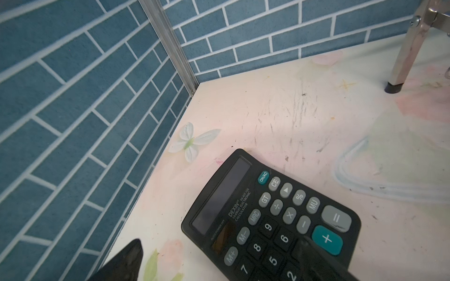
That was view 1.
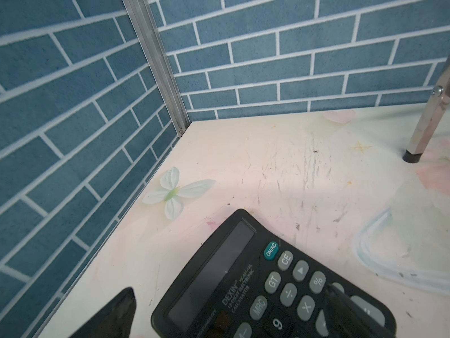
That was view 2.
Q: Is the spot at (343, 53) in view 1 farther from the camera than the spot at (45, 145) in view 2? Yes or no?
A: Yes
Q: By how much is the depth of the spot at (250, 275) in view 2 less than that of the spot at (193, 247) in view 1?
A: 43 mm
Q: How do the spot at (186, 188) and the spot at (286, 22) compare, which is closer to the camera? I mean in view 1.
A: The spot at (186, 188)
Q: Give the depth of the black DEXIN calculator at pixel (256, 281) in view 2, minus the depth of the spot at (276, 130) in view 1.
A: -110 mm
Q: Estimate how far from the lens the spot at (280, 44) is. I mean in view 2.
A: 369 mm
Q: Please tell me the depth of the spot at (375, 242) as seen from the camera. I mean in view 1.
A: 144 mm
